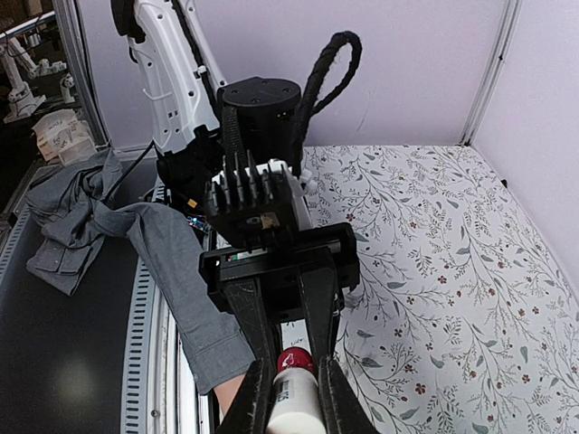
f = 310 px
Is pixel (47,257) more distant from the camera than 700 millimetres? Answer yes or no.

No.

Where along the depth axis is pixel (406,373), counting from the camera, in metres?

About 0.377 metres.

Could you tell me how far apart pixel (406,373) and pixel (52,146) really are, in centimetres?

About 94.0 centimetres.

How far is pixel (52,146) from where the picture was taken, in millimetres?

About 640 millimetres.

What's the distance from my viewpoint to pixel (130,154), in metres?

About 0.703 metres.

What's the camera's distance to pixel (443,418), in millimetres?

About 327 millimetres.

